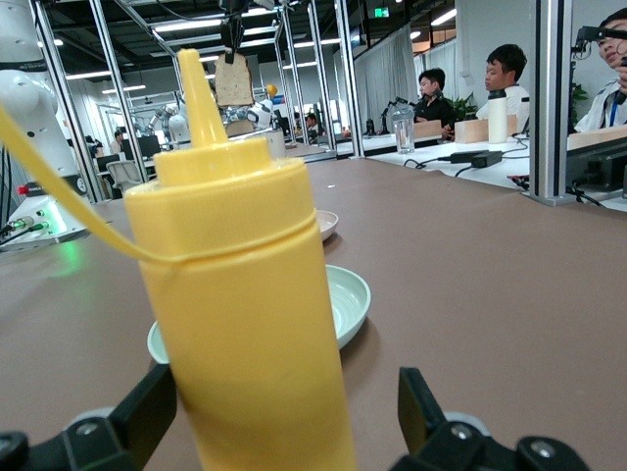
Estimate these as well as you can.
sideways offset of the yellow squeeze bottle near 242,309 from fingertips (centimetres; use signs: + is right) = -1.1
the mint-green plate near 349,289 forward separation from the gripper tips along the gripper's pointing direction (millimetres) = 210
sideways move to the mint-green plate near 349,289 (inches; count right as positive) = +1.8
